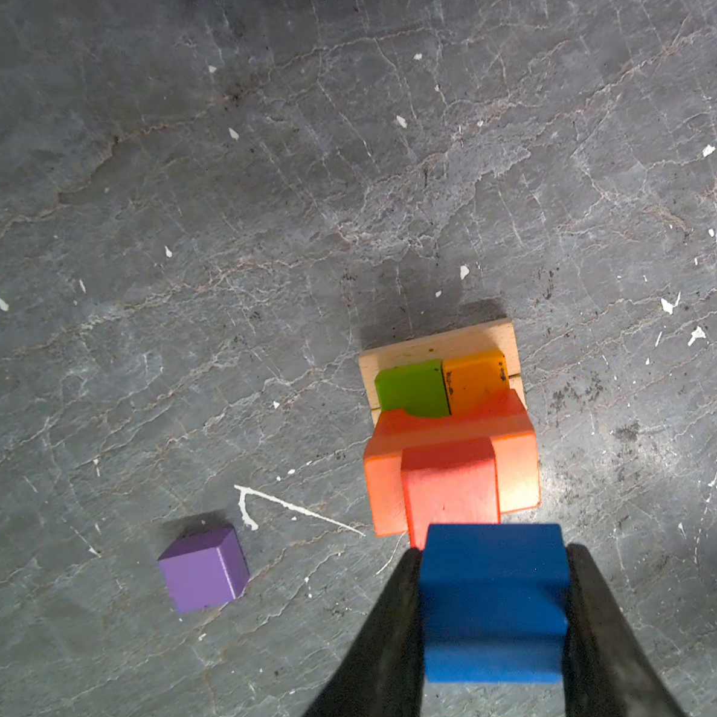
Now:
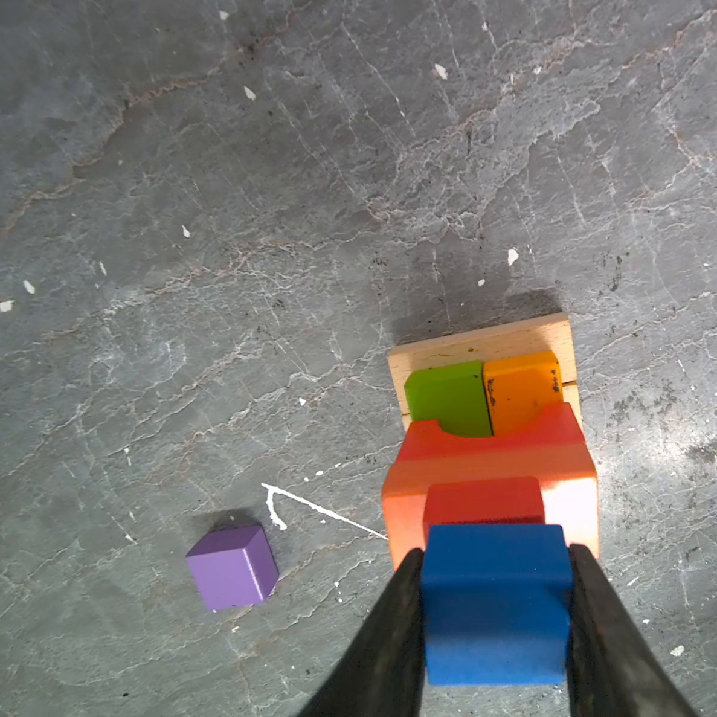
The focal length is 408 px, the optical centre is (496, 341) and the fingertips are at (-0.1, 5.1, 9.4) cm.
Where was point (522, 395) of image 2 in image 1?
[475, 385]
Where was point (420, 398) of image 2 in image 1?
[388, 392]
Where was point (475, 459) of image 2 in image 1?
[438, 435]
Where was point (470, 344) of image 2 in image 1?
[430, 345]
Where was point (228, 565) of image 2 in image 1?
[202, 565]
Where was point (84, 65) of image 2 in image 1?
[77, 105]
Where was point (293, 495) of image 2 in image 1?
[265, 494]
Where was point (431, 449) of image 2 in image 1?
[401, 429]
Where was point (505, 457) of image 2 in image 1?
[464, 431]
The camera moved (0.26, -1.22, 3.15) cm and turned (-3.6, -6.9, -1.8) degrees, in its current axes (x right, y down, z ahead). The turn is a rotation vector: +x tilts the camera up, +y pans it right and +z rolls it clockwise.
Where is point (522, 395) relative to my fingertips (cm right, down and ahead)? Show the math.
Match in image 1: (475, 385)
Lens distortion: small
Without the rotation = (475, 385) rotated by (3.6, 6.9, 1.8) degrees = (523, 359)
Disparity in y = 359 − 395 = -36 px
Pixels from centre = 359 − 341 = 18 px
Depth = (focal length × move down − pixels from centre × move ahead) / disparity = (408 × (-1.22) − 18 × 3.15) / (-36) = (-497.76 − 56.7) / (-36) = -554.46 / (-36) = 15.4 cm
Right of the camera = (x − centre x) × depth / focal length = (522 − 496) × 15.4 / 408 = 1.0 cm
Down from the camera = (y − centre y) × depth / focal length = (395 − 341) × 15.4 / 408 = 2.0 cm
Offset = (right, down, depth) − fingertips = (1.0, 2.0, 15.4) − (-0.1, 5.1, 9.4) = (1.1, -3.1, 6.0) cm
Is that point where the fingertips would close? no
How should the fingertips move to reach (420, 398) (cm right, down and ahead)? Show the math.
Match in image 1: (388, 392)
Lens distortion: small
Without the rotation = (388, 392) rotated by (3.6, 6.9, 1.8) degrees = (439, 363)
Disparity in y = 363 − 398 = -35 px
Pixels from centre = 363 − 341 = 22 px
Depth = (focal length × move down − pixels from centre × move ahead) / disparity = (408 × (-1.22) − 22 × 3.15) / (-35) = (-497.76 − 69.3) / (-35) = -567.06 / (-35) = 16.2 cm
Right of the camera ≈ -3.0 cm
Down from the camera ≈ 2.1 cm
Offset = (right, down, depth) − fingertips = (-3.0, 2.1, 16.2) − (-0.1, 5.1, 9.4) = (-2.9, -3.0, 6.8) cm
Is that point where the fingertips would close? no
